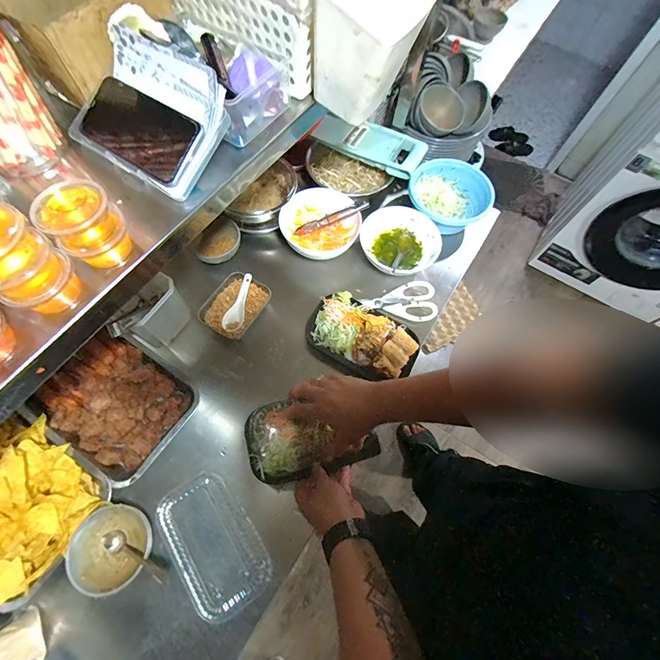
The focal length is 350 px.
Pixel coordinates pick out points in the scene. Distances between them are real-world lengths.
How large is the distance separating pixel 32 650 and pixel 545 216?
2.347m

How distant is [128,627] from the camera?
2.316ft

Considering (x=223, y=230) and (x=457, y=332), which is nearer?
(x=223, y=230)

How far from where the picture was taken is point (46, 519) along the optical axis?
0.525 metres

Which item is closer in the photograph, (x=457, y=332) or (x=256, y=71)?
(x=256, y=71)

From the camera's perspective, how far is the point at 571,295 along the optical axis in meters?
1.759

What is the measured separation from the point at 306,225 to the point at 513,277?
4.799ft

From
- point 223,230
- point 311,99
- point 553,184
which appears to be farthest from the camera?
point 553,184

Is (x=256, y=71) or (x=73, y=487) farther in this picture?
(x=73, y=487)

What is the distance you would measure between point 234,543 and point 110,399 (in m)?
0.332

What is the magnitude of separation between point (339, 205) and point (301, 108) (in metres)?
0.315

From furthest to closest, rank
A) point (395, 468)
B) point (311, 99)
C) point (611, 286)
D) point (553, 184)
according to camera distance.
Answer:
point (553, 184) → point (611, 286) → point (395, 468) → point (311, 99)

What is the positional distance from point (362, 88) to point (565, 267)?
1.677 meters

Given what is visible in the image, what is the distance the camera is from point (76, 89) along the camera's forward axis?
1.277ft

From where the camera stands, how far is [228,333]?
0.686m

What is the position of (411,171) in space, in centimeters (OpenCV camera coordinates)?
(19.3, -37.5, 81.5)

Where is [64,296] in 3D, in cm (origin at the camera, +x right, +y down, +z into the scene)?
(-24.9, -3.2, 32.4)

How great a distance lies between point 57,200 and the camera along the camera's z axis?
0.974ft

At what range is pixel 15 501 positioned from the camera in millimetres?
509

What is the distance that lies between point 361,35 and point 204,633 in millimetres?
795

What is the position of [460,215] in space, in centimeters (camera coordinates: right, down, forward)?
(32.2, -28.2, 84.9)

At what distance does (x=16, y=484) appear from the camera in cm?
51.0

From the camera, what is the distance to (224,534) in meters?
0.562
